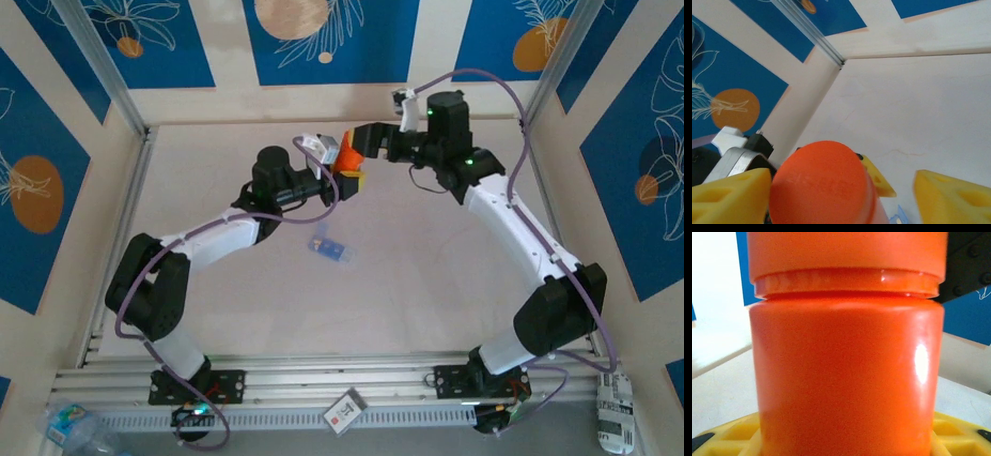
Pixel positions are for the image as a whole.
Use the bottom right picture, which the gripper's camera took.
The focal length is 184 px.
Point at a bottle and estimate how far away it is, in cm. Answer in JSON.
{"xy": [846, 372], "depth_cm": 4.6}
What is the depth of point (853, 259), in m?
0.04
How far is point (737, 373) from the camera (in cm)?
45.9
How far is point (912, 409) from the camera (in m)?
0.05
